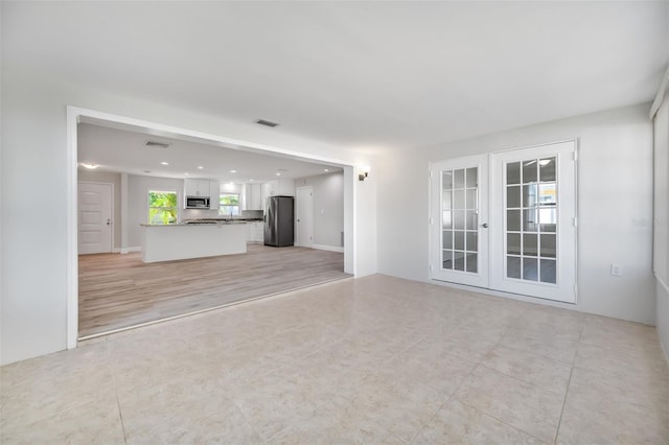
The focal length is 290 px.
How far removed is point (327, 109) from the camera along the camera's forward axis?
3.29 meters

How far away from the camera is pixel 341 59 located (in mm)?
2248

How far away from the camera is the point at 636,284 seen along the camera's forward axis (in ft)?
10.6

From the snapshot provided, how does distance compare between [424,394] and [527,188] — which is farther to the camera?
[527,188]

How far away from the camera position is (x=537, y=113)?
3.45m

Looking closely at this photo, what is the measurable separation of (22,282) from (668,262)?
538cm

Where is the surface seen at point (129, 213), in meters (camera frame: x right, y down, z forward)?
(-6.17, -0.27, 8.77)

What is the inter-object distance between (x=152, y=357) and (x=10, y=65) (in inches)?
102

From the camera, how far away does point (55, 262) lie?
8.34 feet

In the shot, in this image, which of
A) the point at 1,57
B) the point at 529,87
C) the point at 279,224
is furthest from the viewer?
the point at 279,224

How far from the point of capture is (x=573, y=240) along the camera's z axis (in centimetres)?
360

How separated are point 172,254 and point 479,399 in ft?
24.3

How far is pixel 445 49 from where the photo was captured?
2.13m

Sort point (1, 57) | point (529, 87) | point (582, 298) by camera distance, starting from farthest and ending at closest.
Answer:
point (582, 298)
point (529, 87)
point (1, 57)

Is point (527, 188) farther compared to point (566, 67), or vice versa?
point (527, 188)

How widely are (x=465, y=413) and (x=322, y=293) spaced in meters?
2.86

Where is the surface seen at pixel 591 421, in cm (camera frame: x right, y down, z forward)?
(148, 115, 168)

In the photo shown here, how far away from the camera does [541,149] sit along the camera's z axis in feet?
12.6

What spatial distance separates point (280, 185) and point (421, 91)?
8.13 metres

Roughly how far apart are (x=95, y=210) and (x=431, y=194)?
898cm

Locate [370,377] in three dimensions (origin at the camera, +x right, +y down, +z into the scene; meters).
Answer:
(0.26, 1.13, 2.12)

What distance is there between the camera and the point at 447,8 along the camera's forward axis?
5.62 ft

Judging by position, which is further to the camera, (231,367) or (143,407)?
(231,367)
